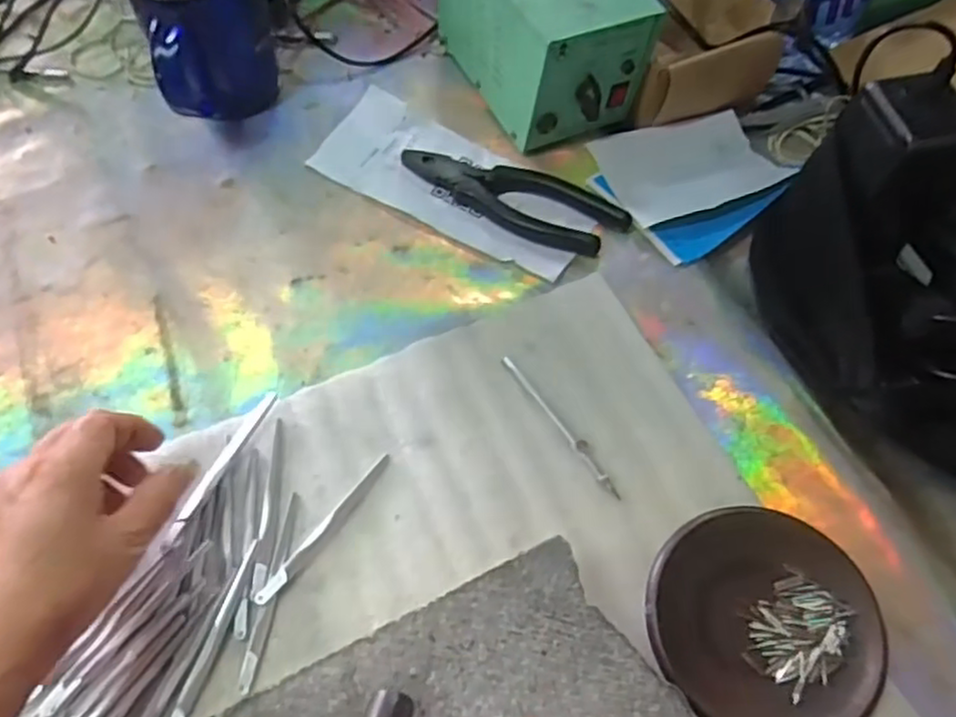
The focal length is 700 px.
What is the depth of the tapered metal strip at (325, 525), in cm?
38.6
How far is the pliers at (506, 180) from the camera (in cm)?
49.6
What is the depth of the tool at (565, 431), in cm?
41.4
